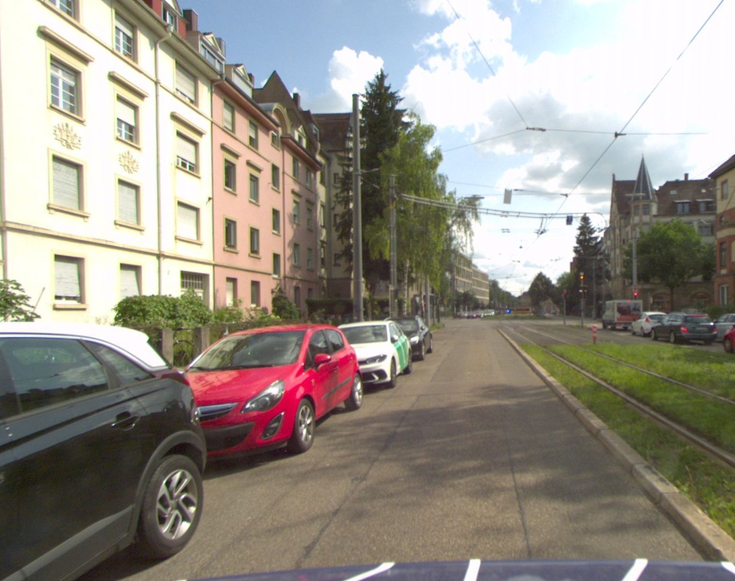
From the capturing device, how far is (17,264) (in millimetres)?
17270

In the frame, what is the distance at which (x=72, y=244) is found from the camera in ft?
62.8

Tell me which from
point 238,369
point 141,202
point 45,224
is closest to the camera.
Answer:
point 238,369

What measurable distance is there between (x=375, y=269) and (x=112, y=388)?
38453mm

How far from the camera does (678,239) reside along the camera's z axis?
172 ft

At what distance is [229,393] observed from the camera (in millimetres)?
5765

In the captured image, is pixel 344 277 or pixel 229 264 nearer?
pixel 229 264

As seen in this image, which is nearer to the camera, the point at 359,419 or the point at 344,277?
the point at 359,419

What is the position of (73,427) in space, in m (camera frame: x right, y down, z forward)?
(-1.58, 0.78, 3.17)

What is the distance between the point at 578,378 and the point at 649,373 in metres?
1.94

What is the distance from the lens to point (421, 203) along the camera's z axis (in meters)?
29.4

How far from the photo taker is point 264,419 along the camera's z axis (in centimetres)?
542

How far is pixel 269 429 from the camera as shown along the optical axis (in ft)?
17.7

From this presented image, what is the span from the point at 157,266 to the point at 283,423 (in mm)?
19528

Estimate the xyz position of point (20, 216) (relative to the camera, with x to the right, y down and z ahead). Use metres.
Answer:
(-9.90, -2.12, 17.48)

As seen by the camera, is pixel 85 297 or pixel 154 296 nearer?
pixel 85 297

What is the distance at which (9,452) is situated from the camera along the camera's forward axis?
2658 millimetres

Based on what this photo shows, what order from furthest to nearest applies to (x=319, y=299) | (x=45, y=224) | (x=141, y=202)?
(x=319, y=299) → (x=141, y=202) → (x=45, y=224)

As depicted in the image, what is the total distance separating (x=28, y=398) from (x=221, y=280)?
25454 millimetres

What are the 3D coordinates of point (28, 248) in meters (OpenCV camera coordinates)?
(-9.82, -1.20, 17.64)

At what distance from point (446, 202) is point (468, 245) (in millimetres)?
10159

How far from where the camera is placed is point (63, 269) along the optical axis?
19.1m

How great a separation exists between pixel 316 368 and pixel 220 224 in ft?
76.9
